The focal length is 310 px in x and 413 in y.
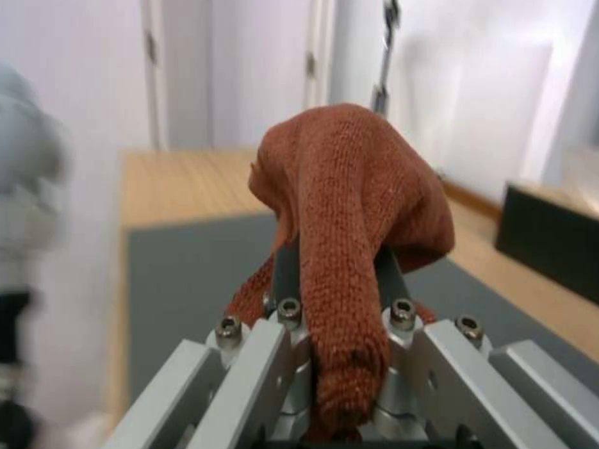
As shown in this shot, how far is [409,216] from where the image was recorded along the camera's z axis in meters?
0.132

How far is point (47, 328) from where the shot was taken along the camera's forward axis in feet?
2.573

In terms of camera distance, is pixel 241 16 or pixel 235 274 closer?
pixel 235 274

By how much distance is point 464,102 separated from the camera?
0.648 metres

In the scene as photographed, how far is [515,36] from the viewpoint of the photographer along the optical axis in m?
0.557

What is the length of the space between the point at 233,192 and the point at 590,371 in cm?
46.6

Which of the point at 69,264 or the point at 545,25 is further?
the point at 69,264

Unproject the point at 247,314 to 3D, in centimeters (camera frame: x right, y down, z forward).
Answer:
(-1.9, 2.5, 11.3)

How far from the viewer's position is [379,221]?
0.113 meters

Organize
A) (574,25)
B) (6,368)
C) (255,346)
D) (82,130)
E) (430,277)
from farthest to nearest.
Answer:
(82,130), (574,25), (430,277), (6,368), (255,346)

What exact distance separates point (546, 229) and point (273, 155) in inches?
16.92

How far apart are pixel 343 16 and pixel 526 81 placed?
56.5 cm

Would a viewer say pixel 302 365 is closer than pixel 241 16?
Yes

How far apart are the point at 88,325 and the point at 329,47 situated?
0.875m

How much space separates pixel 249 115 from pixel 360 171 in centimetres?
78.8

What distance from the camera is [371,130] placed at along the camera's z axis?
125 mm

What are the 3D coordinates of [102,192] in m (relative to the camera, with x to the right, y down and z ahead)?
(-0.463, -0.057, 0.732)

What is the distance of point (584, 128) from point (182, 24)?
84.7 cm

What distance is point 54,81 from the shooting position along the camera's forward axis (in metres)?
0.707

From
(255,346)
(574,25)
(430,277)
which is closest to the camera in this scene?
(255,346)

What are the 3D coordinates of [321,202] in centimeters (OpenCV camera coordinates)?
(0.7, -0.5, 10.4)

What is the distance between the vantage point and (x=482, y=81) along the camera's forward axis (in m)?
0.610

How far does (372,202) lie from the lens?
4.53 inches
